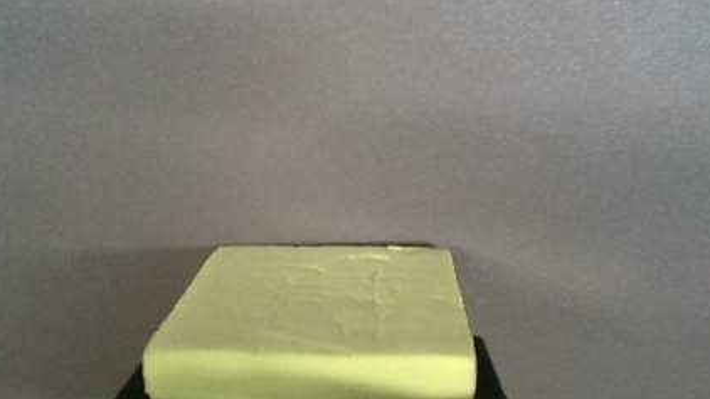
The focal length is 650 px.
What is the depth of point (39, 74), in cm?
16.3
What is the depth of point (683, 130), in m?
0.177
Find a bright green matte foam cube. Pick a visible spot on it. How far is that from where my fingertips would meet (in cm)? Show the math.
Where the fingertips would meet: at (322, 385), depth ≈ 16.4 cm
Bright green matte foam cube: at (312, 367), depth ≈ 11.8 cm
Ahead = object depth - fingertip depth = 11.8 - 16.4 = -4.6 cm
Right of the fingertips ≈ 0.1 cm
Down from the fingertips ≈ -2.1 cm
Straight-line distance = sqrt(ahead^2 + right^2 + down^2) = sqrt((-4.6)^2 + 0.1^2 + (-2.1)^2) = 5.1 cm
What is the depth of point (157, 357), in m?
0.120
